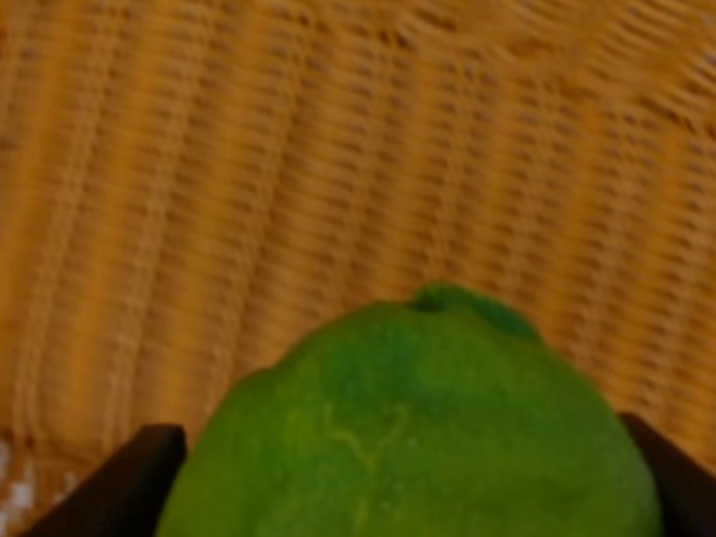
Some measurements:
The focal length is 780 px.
Question: Can you tell how far the spot at pixel (148, 20) is from the camera? In cm, please. No need to be exact. Format: JSON
Answer: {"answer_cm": 21}

Question: Please tell me the depth of the light basket near (208, 137) as seen from the camera. In cm, please. No need to be exact. Format: JSON
Answer: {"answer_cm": 22}

Question: From this vantage point, how far off is the spot at pixel (170, 106)? In cm, please. No need to be exact. Format: JSON
Answer: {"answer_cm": 22}

Question: How far away does the spot at pixel (122, 92) sit from the point where this was shot? In cm, please. No need to be exact. Format: JSON
Answer: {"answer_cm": 21}

Question: What distance is there between the light basket near (208, 137) and the spot at pixel (183, 54)? In cm, please. No need to be exact. Format: JSON
Answer: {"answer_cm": 2}

